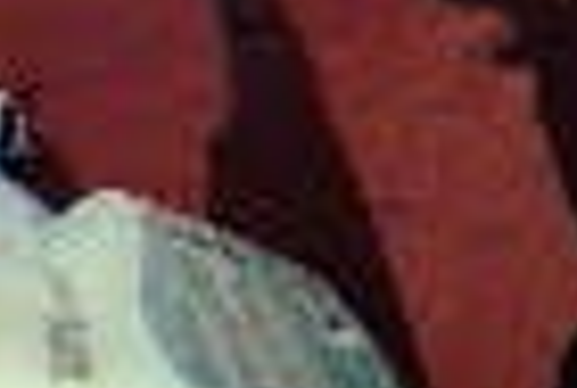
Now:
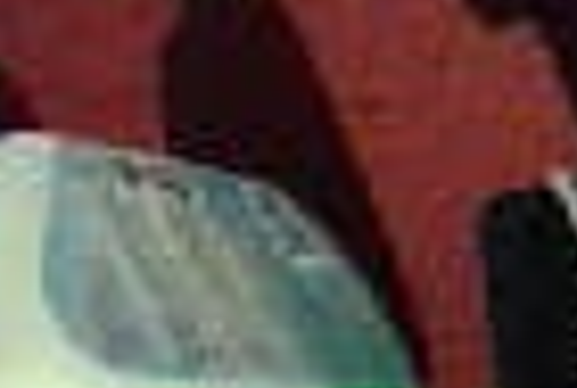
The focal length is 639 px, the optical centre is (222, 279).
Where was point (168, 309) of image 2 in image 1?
[236, 353]
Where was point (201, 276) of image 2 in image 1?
[259, 333]
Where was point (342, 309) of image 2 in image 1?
[370, 383]
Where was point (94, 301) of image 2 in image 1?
[179, 334]
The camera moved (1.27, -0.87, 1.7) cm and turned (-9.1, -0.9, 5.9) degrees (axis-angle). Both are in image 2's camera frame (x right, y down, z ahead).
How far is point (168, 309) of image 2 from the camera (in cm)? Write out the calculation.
In image 1: (236, 353)
Lens distortion: small
With the camera's turn undone = (236, 353) rotated by (9.1, 0.9, -5.9) degrees = (248, 249)
Disparity in x = 248 - 168 = 80 px
Pixels from centre = 248 - 222 = 26 px
Depth = (focal length × move right - pixels from centre × move ahead) / disparity = (639 × 1.27 - 26 × 1.7) / 80 = (811.53 - 44.2) / 80 = 767.33 / 80 = 9.6 cm
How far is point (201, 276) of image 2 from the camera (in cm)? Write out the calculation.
In image 1: (259, 333)
Lens distortion: small
With the camera's turn undone = (259, 333) rotated by (9.1, 0.9, -5.9) degrees = (269, 227)
Disparity in x = 269 - 201 = 68 px
Pixels from centre = 269 - 222 = 47 px
Depth = (focal length × move right - pixels from centre × move ahead) / disparity = (639 × 1.27 - 47 × 1.7) / 68 = (811.53 - 79.9) / 68 = 731.63 / 68 = 10.8 cm
